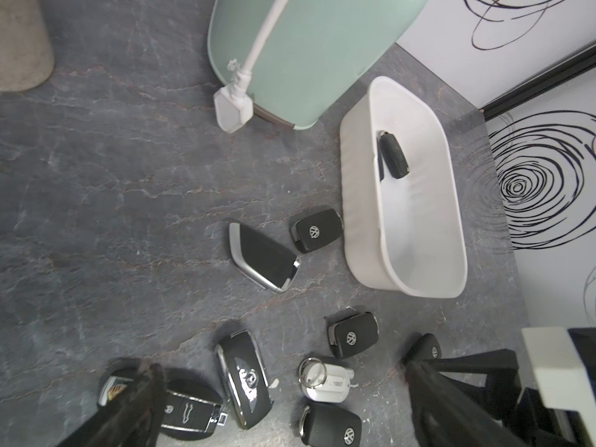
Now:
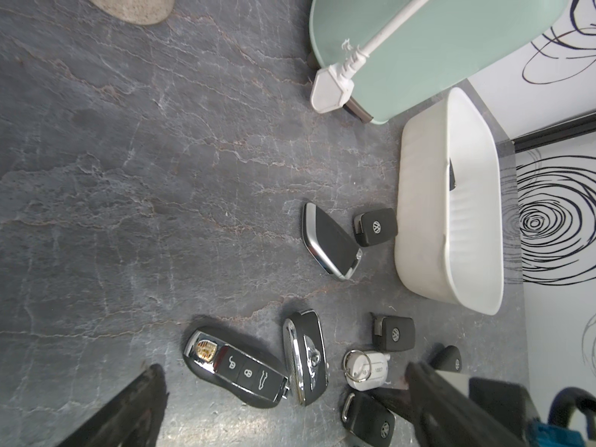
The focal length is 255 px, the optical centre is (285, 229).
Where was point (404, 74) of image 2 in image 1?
[302, 80]
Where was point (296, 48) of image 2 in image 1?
[203, 73]
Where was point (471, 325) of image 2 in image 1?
[453, 307]
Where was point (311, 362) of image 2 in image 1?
[247, 384]
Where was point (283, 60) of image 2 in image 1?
[188, 89]
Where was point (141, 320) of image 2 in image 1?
[48, 375]
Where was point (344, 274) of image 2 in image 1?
[281, 287]
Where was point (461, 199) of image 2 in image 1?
[417, 183]
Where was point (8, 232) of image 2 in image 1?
out of view
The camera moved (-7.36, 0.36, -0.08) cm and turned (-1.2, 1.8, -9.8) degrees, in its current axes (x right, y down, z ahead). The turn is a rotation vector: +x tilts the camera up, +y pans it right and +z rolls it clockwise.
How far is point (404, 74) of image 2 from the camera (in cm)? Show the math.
In image 1: (302, 80)
Lens distortion: small, but non-square pixels can throw off triangulation
Depth ≈ 21.9 cm
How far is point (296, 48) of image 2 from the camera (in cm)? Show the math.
In image 1: (203, 73)
Lens distortion: small, but non-square pixels can throw off triangulation
Depth ≈ 24.7 cm
